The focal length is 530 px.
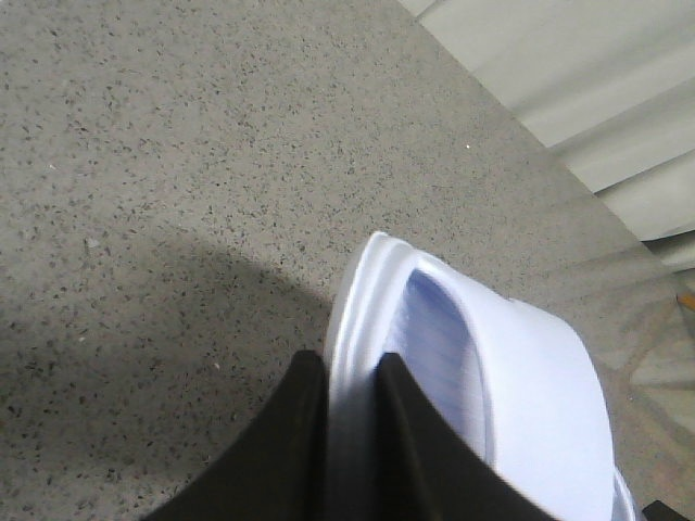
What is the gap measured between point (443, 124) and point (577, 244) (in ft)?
0.80

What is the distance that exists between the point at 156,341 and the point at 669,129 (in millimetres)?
621

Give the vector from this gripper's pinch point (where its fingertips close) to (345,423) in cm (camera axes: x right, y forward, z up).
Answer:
(0.0, -1.6, -0.2)

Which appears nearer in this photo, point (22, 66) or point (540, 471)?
point (540, 471)

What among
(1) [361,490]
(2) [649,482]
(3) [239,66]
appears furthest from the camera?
(2) [649,482]

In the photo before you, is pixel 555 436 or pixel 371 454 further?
pixel 555 436

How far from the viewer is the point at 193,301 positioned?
24.7 cm

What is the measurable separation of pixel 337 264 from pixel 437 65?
0.27 meters

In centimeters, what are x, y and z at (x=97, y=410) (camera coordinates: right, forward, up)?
(-9.6, 20.6, -6.6)

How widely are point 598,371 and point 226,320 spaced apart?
0.43 metres

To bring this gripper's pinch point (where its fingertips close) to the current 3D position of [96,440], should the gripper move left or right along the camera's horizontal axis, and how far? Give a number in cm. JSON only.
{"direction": "left", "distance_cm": 9.4}

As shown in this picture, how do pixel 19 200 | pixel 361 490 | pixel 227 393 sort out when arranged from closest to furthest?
pixel 361 490 < pixel 19 200 < pixel 227 393

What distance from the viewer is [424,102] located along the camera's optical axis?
0.46m

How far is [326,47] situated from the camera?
15.22 inches

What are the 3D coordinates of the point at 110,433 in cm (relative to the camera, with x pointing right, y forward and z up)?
(-9.1, 20.6, -7.4)

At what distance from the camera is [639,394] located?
1.937ft

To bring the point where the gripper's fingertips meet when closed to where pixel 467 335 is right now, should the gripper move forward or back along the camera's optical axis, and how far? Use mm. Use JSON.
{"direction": "forward", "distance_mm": 29}

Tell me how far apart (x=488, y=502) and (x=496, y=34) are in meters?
0.53

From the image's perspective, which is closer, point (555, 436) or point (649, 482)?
point (555, 436)

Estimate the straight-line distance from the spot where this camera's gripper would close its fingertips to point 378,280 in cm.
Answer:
2.5

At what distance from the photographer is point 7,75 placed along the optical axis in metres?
0.22

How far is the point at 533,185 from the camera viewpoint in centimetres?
57.4

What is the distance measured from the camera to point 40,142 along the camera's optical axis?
0.22 meters

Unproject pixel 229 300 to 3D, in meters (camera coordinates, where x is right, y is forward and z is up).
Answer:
(-0.058, 0.260, -0.030)

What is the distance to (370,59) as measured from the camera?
1.393ft

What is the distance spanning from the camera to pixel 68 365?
0.669 ft

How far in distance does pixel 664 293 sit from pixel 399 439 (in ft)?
2.71
